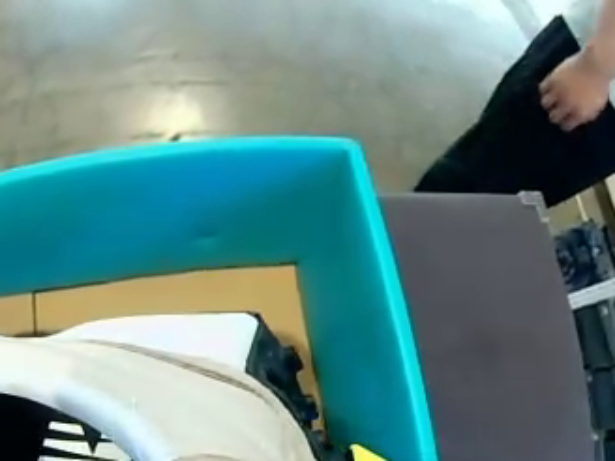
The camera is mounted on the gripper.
depth reading for point (239,218) - 24 centimeters
point (351,265) z-depth - 21 centimeters
point (212,34) depth - 152 centimeters
point (81,66) depth from viewpoint - 131 centimeters
point (323,152) depth from viewpoint - 20 centimeters
